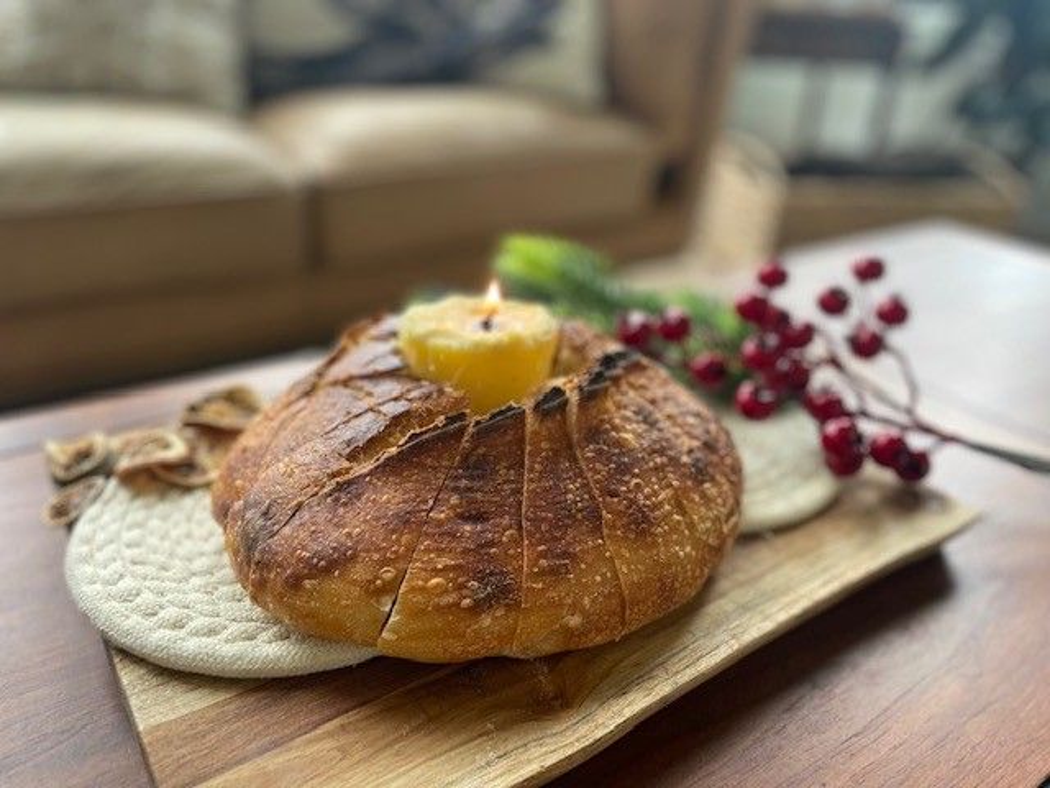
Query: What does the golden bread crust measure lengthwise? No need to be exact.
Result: 8 inches.
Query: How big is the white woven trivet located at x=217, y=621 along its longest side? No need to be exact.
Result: 12 inches.
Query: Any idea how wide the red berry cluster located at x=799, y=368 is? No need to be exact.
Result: 5 inches.
